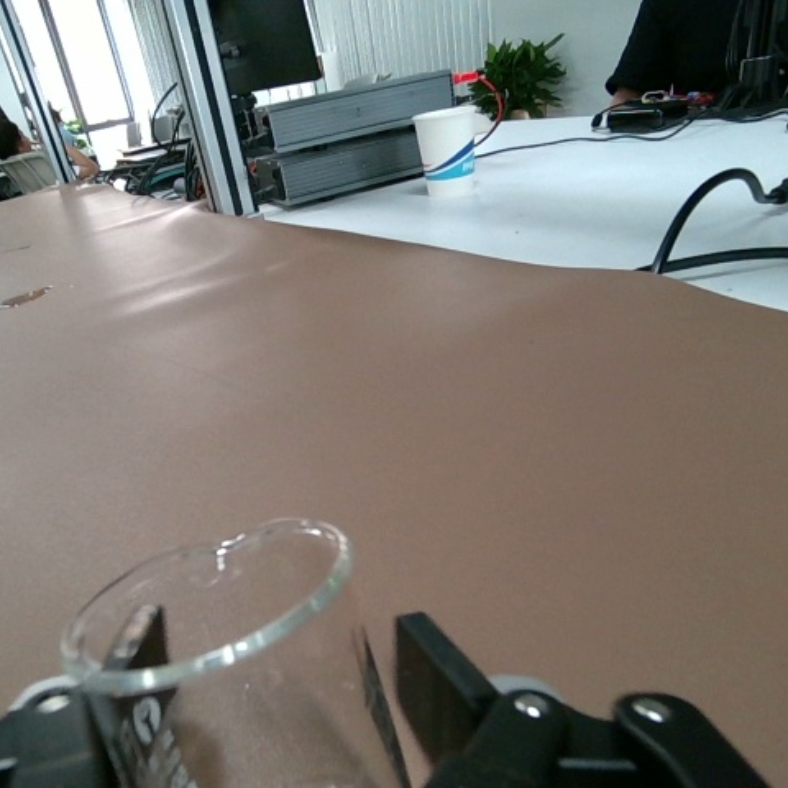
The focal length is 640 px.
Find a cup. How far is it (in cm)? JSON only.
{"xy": [444, 130], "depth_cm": 66.4}
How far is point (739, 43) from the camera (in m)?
0.830
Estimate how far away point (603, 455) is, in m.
0.217
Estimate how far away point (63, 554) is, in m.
0.222
